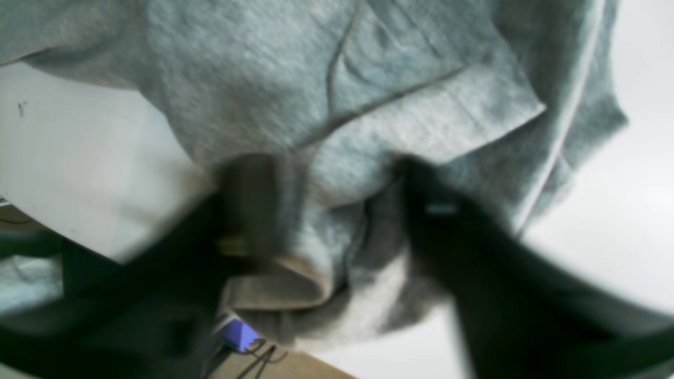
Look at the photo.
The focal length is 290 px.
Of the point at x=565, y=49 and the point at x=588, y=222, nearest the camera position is the point at x=565, y=49.
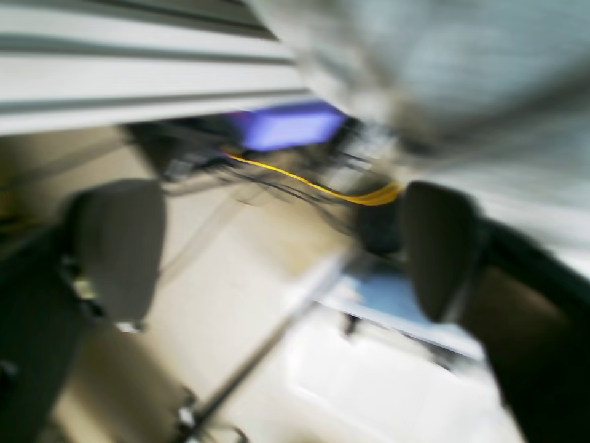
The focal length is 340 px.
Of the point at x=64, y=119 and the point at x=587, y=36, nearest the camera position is the point at x=587, y=36.
